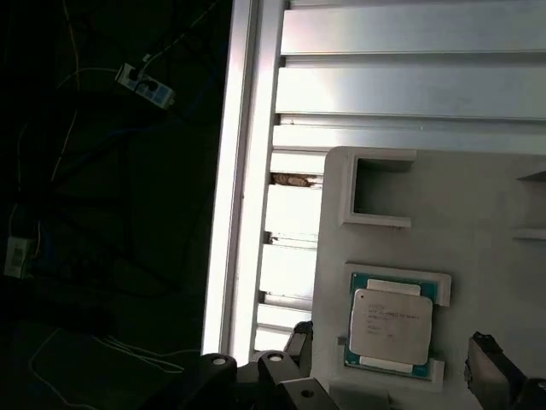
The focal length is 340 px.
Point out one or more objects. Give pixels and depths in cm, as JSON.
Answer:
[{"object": "tray", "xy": [479, 221], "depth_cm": 18.6}, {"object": "cpu", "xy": [391, 323], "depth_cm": 18.4}]

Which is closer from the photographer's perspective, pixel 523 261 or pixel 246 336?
pixel 523 261

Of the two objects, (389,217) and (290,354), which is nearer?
(290,354)

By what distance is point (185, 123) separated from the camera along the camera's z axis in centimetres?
103.1

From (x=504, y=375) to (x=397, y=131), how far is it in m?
0.139

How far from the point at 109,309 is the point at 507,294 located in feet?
3.699

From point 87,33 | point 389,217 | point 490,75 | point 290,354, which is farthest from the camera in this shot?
point 87,33

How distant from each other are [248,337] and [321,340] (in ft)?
0.157

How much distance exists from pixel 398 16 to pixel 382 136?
0.249ft

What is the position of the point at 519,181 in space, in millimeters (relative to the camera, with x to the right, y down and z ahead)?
(136, -16, 184)

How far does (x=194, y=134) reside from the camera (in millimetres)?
1021

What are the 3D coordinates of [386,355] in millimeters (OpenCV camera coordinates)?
(63, 79, 183)

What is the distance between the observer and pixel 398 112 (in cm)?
20.4

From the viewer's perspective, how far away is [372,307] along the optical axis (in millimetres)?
187

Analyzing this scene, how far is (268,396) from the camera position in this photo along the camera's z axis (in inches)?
4.03

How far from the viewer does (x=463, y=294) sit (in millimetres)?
185

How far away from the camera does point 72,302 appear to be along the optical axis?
110.8 centimetres

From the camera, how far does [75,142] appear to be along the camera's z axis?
3.750 ft
